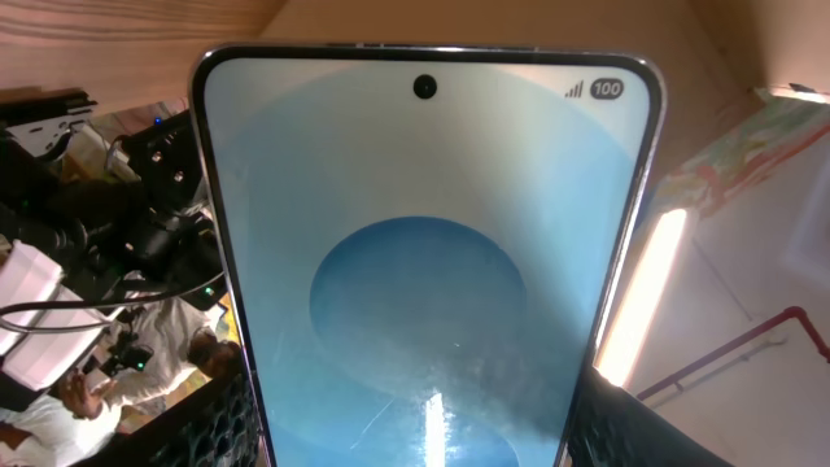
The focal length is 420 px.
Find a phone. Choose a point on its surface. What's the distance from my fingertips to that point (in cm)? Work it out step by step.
Where the fingertips would meet: pixel (411, 383), depth ≈ 9.5 cm
Phone: pixel (424, 170), depth ≈ 7.0 cm
Forward = object depth − fingertip depth = 7.0 − 9.5 = -2.5 cm
Right of the fingertips ≈ 0.2 cm
Down from the fingertips ≈ -4.4 cm
Total distance = √(forward² + right² + down²) = √((-2.5)² + 0.2² + (-4.4)²) = 5.1 cm
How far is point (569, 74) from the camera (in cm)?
6.3
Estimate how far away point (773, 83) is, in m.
0.74
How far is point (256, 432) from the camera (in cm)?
9.1
